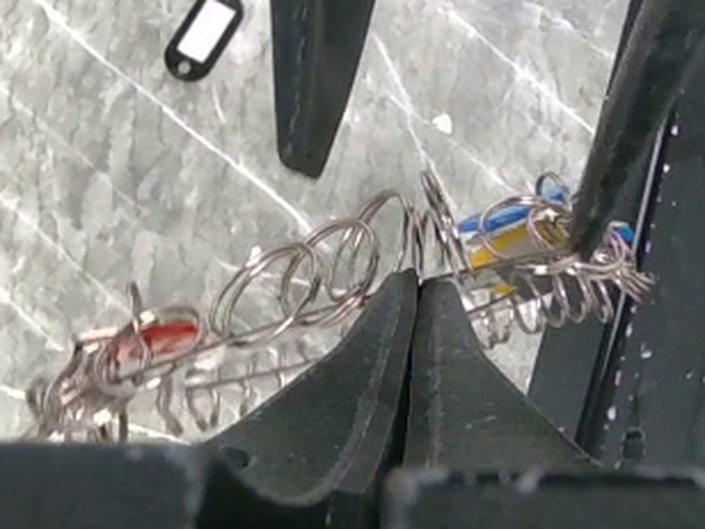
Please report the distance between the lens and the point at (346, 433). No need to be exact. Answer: 3 inches.
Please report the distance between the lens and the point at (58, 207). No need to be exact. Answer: 16 inches.
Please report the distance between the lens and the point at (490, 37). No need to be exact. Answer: 17 inches.
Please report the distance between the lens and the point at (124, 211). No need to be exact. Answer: 16 inches.
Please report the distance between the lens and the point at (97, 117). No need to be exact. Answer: 16 inches.
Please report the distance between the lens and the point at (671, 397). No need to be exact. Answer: 16 inches.
